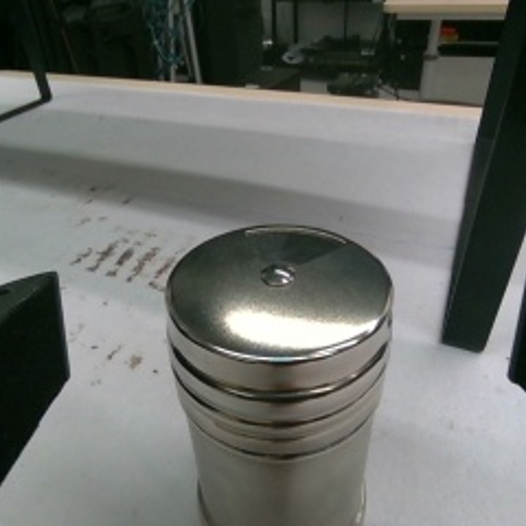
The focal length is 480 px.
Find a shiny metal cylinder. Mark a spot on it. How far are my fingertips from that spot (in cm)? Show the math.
Where the fingertips would meet: pixel (280, 289), depth ~ 11.2 cm
Shiny metal cylinder: pixel (279, 362), depth ~ 7.1 cm
Forward = object depth - fingertip depth = 7.1 - 11.2 = -4.1 cm
Right of the fingertips ~ -0.3 cm
Down from the fingertips ~ 0.8 cm
Distance = sqrt(forward**2 + right**2 + down**2) = sqrt((-4.1)**2 + (-0.3)**2 + 0.8**2) = 4.2 cm
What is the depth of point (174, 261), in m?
0.230
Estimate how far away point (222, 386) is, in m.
0.077
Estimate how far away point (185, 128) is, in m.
0.380
